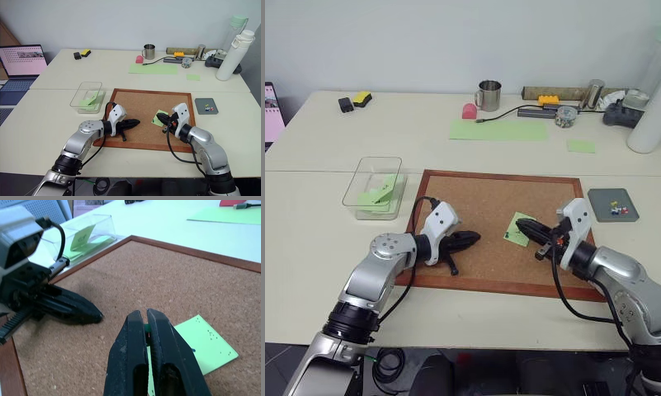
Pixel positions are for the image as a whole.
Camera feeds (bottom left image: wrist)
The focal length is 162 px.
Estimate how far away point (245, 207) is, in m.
0.366
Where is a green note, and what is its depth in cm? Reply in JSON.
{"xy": [199, 342], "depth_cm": 13.9}
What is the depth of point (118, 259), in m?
0.288
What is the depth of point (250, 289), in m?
0.172
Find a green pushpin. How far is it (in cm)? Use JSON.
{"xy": [146, 328], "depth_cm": 8.2}
